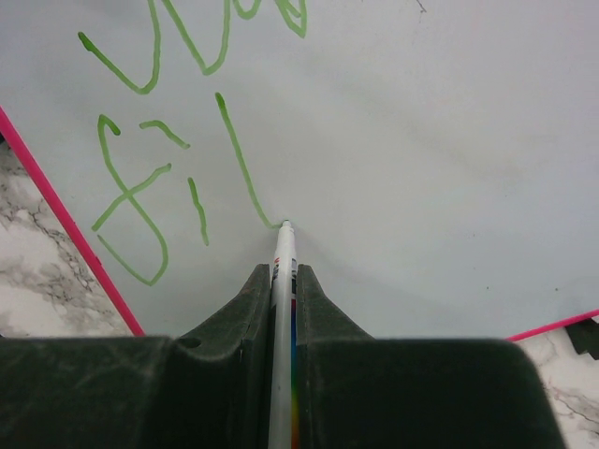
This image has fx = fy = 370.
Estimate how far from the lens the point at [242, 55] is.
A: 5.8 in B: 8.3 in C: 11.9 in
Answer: A
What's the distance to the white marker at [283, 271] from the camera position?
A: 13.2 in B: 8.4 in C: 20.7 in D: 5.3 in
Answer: D
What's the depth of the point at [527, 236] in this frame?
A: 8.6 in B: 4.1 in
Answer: A
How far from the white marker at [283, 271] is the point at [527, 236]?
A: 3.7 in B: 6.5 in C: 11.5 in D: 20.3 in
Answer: B
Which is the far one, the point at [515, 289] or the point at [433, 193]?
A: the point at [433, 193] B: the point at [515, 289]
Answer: B
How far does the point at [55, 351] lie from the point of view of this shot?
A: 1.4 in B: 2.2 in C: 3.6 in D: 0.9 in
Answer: A
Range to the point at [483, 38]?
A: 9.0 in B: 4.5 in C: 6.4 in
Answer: C
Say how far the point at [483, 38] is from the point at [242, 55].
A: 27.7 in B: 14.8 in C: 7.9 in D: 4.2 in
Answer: D
